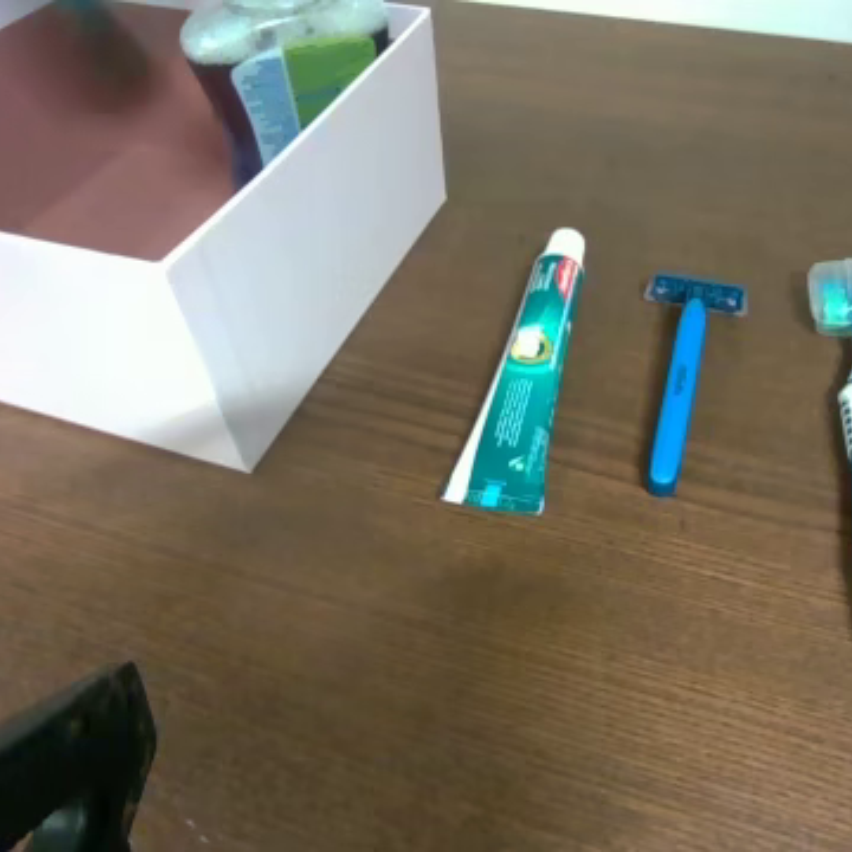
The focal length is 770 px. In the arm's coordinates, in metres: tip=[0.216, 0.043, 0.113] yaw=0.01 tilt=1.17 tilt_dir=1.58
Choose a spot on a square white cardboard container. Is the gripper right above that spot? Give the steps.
Square white cardboard container: pixel (171, 351)
Spot straight below the gripper: below the picture
Offset right in the picture ≈ -0.106 m
Offset up in the picture ≈ 0.135 m
Picture right, in the arm's axes = (cos(yaw), sin(yaw)) = (cos(0.01), sin(0.01)) = (1.000, 0.010)
Picture up, in the arm's axes = (-sin(yaw), cos(yaw)) = (-0.010, 1.000)
Move = offset right × picture right + offset up × picture up = -0.106 × (1.000, 0.010) + 0.135 × (-0.010, 1.000) = (-0.107, 0.134) m
New position = tip + move = (0.216, 0.043) + (-0.107, 0.134) = (0.109, 0.177) m
Length of the move = √((-0.107)² + 0.134²) = 0.171 m
Lined up (within 0.02 m)? 0.171 ≥ 0.02, so no
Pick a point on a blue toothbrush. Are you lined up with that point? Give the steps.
Blue toothbrush: pixel (843, 304)
Spot straight below the gripper: below the picture
Offset right in the picture ≈ 0.137 m
Offset up in the picture ≈ 0.219 m
Picture right, in the arm's axes = (cos(yaw), sin(yaw)) = (cos(0.01), sin(0.01)) = (1.000, 0.010)
Picture up, in the arm's axes = (-sin(yaw), cos(yaw)) = (-0.010, 1.000)
Move = offset right × picture right + offset up × picture up = 0.137 × (1.000, 0.010) + 0.219 × (-0.010, 1.000) = (0.135, 0.220) m
New position = tip + move = (0.216, 0.043) + (0.135, 0.220) = (0.351, 0.263) m
Length of the move = √(0.135² + 0.220²) = 0.258 m
Lined up (within 0.02 m)? 0.258 ≥ 0.02, so no
